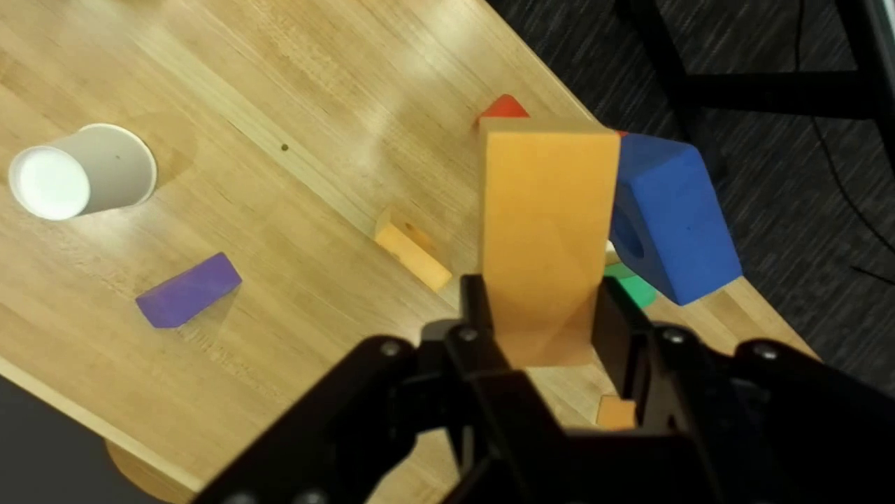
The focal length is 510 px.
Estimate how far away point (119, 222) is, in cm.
50.1
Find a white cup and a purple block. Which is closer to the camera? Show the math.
White cup: pixel (84, 171), depth: about 39.6 cm
Purple block: pixel (189, 290), depth: about 49.2 cm
Depths: 39.6 < 49.2
Closer: white cup
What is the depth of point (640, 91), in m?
1.450
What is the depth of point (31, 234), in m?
0.498
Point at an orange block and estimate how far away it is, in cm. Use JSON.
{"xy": [549, 238], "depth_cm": 15.9}
